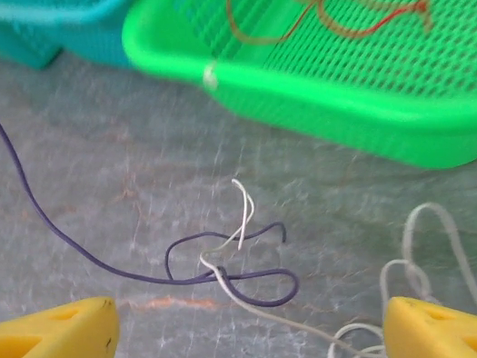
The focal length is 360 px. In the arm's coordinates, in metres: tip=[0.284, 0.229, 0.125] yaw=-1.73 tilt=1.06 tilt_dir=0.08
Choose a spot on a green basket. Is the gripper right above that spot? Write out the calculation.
Green basket: at (461, 102)
Going straight down, the gripper lands at: (339, 355)
Offset right in the picture ≈ 0.070 m
Offset up in the picture ≈ 0.065 m
Picture right, in the arm's axes = (cos(yaw), sin(yaw)) = (cos(-1.73), sin(-1.73)) = (-0.159, -0.987)
Picture up, in the arm's axes = (-sin(yaw), cos(yaw)) = (0.987, -0.159)
Move = offset right × picture right + offset up × picture up = 0.070 × (-0.159, -0.987) + 0.065 × (0.987, -0.159) = (0.053, -0.079) m
Target = tip + move = (0.284, 0.229) + (0.053, -0.079) = (0.337, 0.150) m
Length of the move = √(0.053² + (-0.079)²) = 0.095 m
Lined up (within 0.02 m)? 0.095 ≥ 0.02, so no
